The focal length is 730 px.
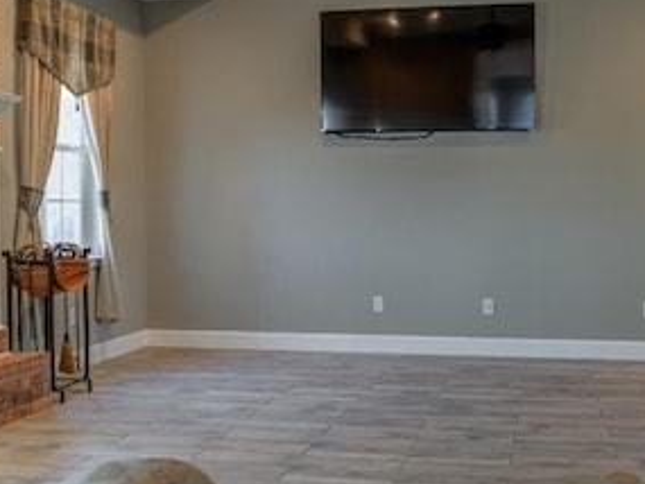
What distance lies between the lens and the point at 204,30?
230 inches

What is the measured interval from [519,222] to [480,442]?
7.15 feet

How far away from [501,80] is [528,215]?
3.32 ft

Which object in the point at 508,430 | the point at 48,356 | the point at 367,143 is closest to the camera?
the point at 508,430

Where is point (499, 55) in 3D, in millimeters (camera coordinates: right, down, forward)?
(1268, -1334, 5036)

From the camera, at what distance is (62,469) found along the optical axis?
3.44 meters

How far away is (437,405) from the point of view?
4.15 meters

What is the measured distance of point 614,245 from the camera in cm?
505

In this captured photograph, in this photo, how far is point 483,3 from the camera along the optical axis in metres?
5.19

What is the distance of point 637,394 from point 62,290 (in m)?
3.50

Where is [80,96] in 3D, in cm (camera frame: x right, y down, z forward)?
(-163, -101, 523)

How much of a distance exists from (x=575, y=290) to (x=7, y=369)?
12.0 ft

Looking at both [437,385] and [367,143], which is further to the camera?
[367,143]

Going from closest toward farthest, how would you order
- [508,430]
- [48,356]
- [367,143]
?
[508,430] → [48,356] → [367,143]

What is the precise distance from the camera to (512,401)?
4179 mm

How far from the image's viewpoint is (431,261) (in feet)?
17.9

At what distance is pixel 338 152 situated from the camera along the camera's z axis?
5.61 m

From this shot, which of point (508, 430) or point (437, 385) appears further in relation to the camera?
point (437, 385)

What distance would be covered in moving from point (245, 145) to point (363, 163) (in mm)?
949

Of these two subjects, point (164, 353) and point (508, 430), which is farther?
point (164, 353)

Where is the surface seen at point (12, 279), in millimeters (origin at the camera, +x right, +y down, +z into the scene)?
(-1795, 212, 4601)

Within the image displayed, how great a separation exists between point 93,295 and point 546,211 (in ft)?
10.9

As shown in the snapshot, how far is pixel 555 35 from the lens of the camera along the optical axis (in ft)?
16.7
